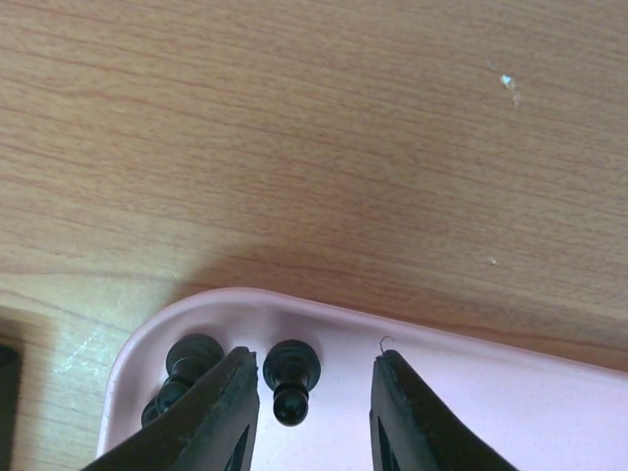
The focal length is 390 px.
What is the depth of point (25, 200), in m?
0.101
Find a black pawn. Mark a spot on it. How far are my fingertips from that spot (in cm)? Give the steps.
Where the fingertips would meet: pixel (318, 371), depth ≈ 9.5 cm
Black pawn: pixel (290, 365), depth ≈ 10.0 cm
Forward = object depth − fingertip depth = 10.0 − 9.5 = 0.5 cm
Right of the fingertips ≈ -0.7 cm
Down from the fingertips ≈ 0.0 cm
Straight-line distance = √(forward² + right² + down²) = √(0.5² + (-0.7)² + 0.0²) = 0.9 cm
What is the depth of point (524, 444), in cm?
11.5
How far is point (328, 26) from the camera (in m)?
0.095
